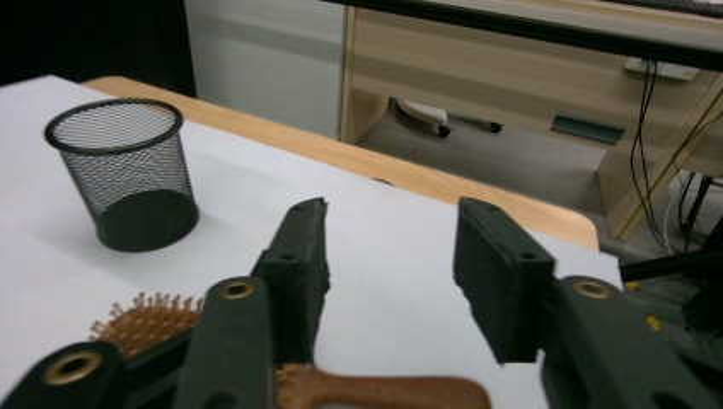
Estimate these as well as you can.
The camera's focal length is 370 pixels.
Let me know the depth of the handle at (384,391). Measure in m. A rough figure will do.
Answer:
Depth: 0.22 m.
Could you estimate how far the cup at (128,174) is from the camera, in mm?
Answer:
Roughly 265 mm.
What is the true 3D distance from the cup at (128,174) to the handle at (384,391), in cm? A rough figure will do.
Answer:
roughly 23 cm
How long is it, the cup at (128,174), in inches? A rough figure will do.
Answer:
Estimated 5 in.
